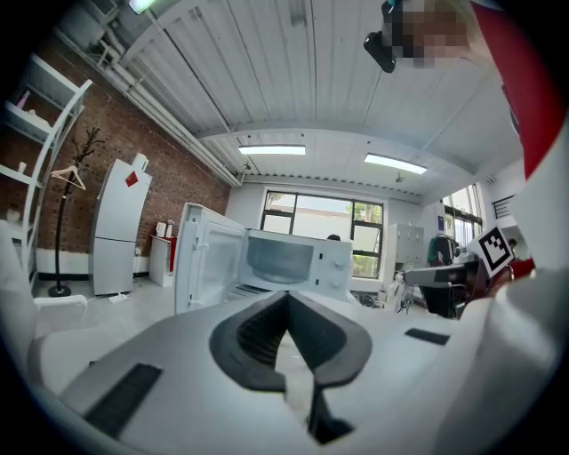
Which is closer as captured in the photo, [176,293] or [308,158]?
[176,293]

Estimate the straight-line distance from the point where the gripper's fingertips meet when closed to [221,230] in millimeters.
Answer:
270

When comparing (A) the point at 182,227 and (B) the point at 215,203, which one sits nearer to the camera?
(A) the point at 182,227

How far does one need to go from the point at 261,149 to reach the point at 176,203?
190.9 centimetres

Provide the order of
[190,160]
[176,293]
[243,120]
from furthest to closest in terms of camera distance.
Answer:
[190,160] > [243,120] > [176,293]

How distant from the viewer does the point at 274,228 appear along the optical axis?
12.332 feet

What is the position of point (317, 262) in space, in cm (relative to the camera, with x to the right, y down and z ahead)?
(12.6, 13.3, 50.0)

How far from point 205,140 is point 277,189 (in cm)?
222.4

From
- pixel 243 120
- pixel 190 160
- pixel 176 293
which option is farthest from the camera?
pixel 190 160

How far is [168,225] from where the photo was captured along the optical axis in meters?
2.013

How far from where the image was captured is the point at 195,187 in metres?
2.542

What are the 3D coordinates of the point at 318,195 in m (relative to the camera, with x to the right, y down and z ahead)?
(0.963, -0.926, 3.717)

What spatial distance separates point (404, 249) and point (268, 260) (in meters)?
3.439

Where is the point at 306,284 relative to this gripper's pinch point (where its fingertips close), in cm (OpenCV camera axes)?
(7.8, 17.7, 40.9)

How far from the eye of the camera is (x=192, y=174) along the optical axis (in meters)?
2.396

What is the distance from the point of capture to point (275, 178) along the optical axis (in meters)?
3.589

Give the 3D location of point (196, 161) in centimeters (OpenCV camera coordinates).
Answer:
(-191.1, -144.3, 240.3)

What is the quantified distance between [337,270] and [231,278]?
383 mm

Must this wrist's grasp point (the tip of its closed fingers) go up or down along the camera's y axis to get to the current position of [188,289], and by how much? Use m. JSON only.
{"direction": "down", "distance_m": 0.055}

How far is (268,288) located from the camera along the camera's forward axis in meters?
0.514

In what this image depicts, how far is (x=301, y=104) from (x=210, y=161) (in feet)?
6.982

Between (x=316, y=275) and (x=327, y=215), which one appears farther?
(x=327, y=215)

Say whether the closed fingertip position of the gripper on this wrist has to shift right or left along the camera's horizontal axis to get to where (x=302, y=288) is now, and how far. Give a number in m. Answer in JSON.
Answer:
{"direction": "right", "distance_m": 0.062}

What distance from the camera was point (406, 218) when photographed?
306.2 centimetres

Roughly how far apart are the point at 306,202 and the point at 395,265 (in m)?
2.787

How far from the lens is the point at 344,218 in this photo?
352.6cm

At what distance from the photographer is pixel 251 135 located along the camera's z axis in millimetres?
2153
